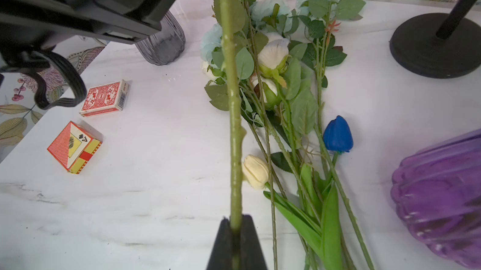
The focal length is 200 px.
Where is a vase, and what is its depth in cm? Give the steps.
Position in the image: (460, 191)
Opposite edges: (460, 136), (460, 264)
Span in the image = 264 − 136 = 128 px
Real span ≈ 11.1 cm
Distance from the camera = focal length × real span ÷ span in the image = 200 × 11.1 ÷ 128 = 17.3 cm
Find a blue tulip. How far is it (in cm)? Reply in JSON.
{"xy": [337, 137], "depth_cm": 25.5}
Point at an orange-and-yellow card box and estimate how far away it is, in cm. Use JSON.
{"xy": [74, 145], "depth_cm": 38.7}
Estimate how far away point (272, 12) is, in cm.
37.7
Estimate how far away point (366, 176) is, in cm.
25.6
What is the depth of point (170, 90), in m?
0.417
